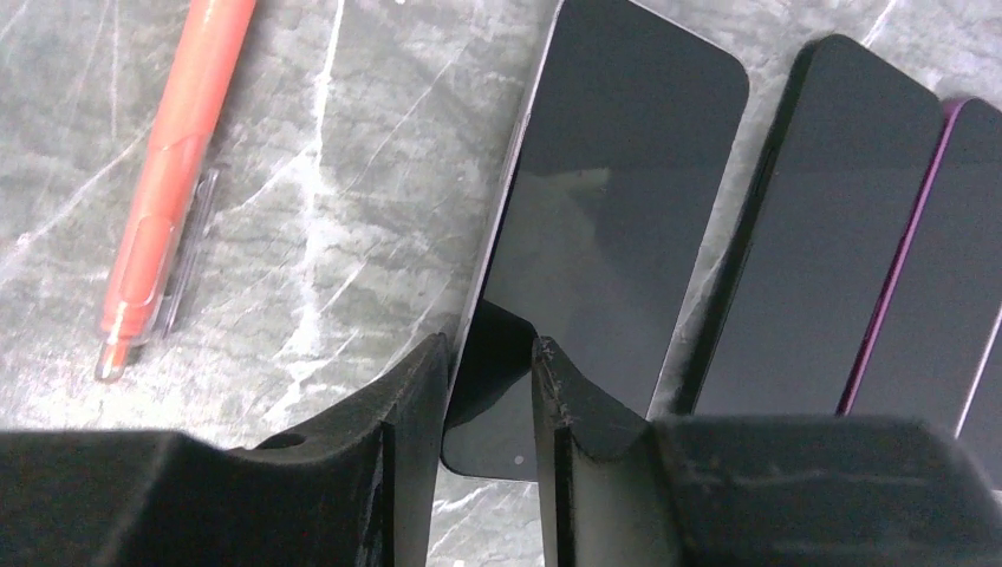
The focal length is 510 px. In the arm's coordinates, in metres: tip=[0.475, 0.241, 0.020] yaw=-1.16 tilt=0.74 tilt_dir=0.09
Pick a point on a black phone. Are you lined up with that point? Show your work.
Black phone: at (616, 201)
Spot straight below the gripper: (487, 342)
Gap right in the image ≈ 0.040 m
Gap up in the image ≈ 0.041 m
Image right, in the arm's axes = (cos(yaw), sin(yaw)) = (cos(-1.16), sin(-1.16)) = (0.399, -0.917)
Image up, in the arm's axes = (-sin(yaw), cos(yaw)) = (0.917, 0.399)
Move = gap right × image right + gap up × image up = 0.040 × (0.399, -0.917) + 0.041 × (0.917, 0.399) = (0.054, -0.020) m
Target = tip + move = (0.475, 0.241) + (0.054, -0.020) = (0.529, 0.221) m
Distance to move = √(0.054² + (-0.020)²) = 0.058 m
Lined up (within 0.02 m)? 0.058 ≥ 0.02, so no
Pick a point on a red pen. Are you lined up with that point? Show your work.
Red pen: at (179, 177)
Spot straight below the gripper: (487, 342)
Gap right in the image ≈ -0.075 m
Gap up in the image ≈ 0.047 m
Image right, in the arm's axes = (cos(yaw), sin(yaw)) = (cos(-1.16), sin(-1.16)) = (0.399, -0.917)
Image up, in the arm's axes = (-sin(yaw), cos(yaw)) = (0.917, 0.399)
Move = gap right × image right + gap up × image up = -0.075 × (0.399, -0.917) + 0.047 × (0.917, 0.399) = (0.013, 0.088) m
Target = tip + move = (0.475, 0.241) + (0.013, 0.088) = (0.488, 0.329) m
Distance to move = √(0.013² + 0.088²) = 0.089 m
Lined up (within 0.02 m)? 0.089 ≥ 0.02, so no
